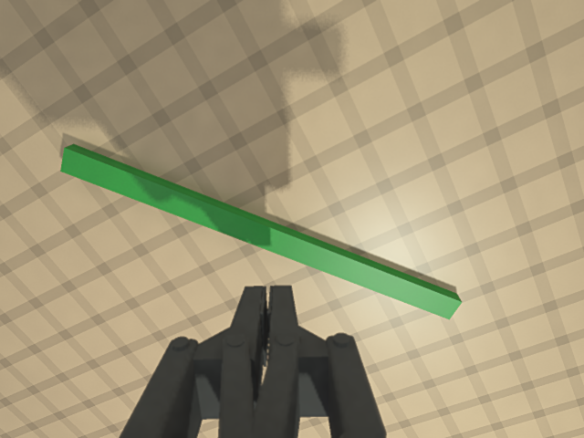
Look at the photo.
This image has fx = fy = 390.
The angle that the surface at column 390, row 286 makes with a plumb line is 90 deg.
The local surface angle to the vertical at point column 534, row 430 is 90 deg.
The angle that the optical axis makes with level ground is 66 deg.
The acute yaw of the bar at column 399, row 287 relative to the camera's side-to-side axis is 22 deg.
